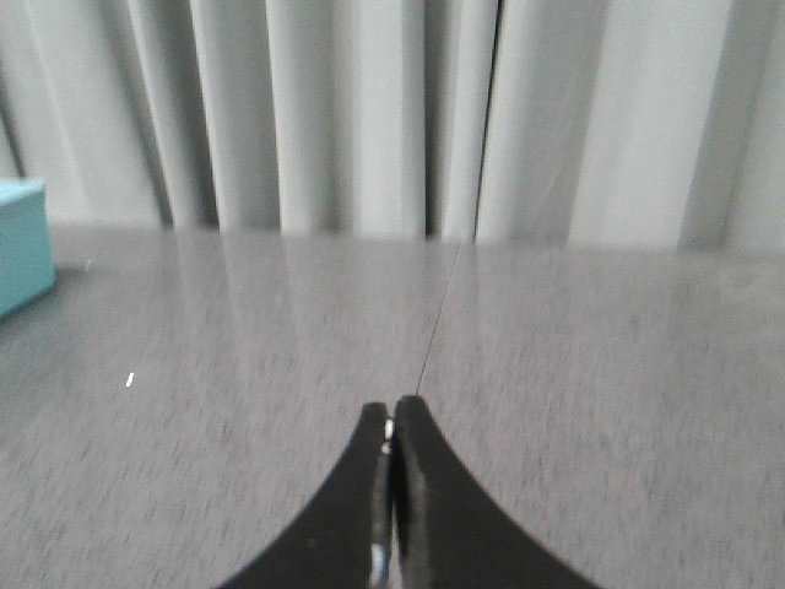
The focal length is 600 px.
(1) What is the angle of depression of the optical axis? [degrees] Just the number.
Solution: 24
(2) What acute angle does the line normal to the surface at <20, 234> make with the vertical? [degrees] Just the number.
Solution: 78
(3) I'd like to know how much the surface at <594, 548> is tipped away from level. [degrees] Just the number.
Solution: 0
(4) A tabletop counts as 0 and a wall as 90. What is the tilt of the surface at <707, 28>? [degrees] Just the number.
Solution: 87
